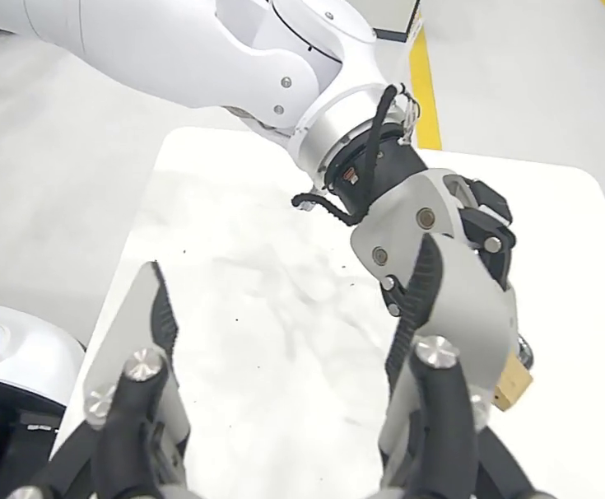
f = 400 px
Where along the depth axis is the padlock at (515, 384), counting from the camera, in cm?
19.9 cm, roughly.

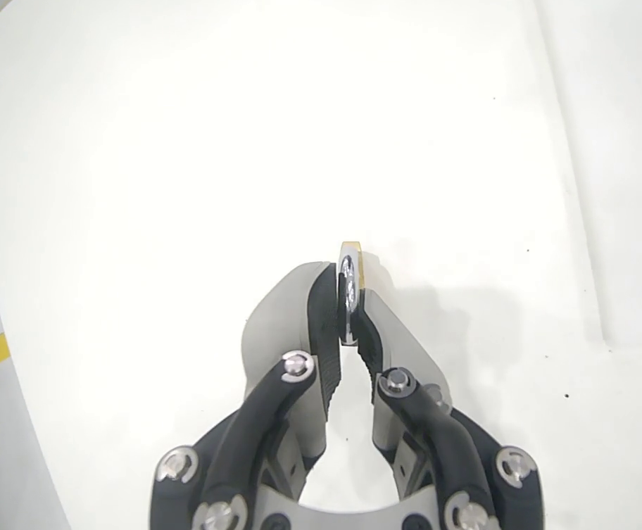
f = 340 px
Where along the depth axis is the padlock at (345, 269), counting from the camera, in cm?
11.1 cm, roughly.

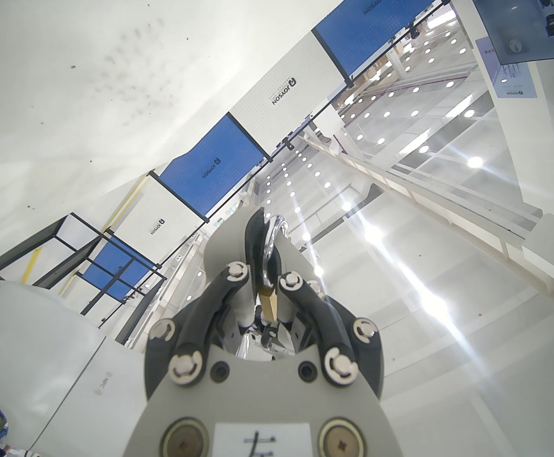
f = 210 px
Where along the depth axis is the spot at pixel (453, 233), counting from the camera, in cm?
663.3 cm, roughly.

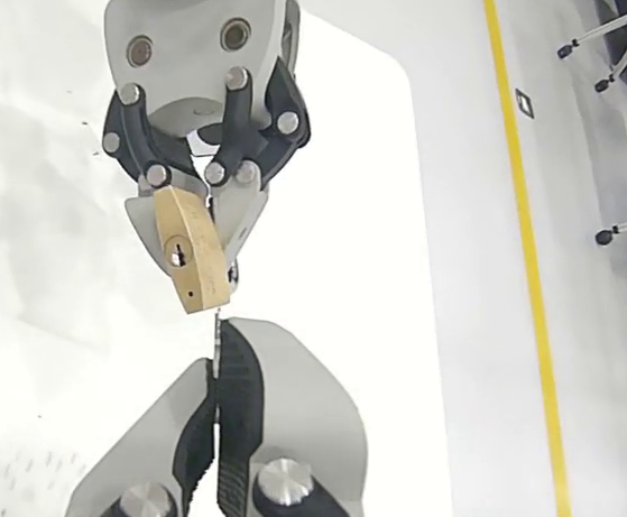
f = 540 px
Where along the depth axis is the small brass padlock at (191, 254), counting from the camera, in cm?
19.6 cm, roughly.

